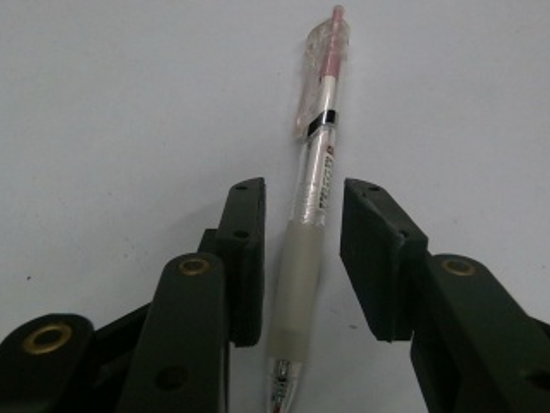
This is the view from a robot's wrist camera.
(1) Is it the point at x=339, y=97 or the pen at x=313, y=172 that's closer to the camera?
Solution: Pretty sure it's the pen at x=313, y=172.
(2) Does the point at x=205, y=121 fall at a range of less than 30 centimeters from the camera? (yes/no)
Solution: yes
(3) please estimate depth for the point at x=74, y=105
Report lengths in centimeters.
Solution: 13.7 centimeters from the camera.
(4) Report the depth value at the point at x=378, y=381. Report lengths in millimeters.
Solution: Roughly 114 millimeters.
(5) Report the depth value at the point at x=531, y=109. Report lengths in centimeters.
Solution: Approximately 14.3 centimeters.
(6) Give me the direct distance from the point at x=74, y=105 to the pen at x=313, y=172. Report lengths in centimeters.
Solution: Looks like 9.3 centimeters.
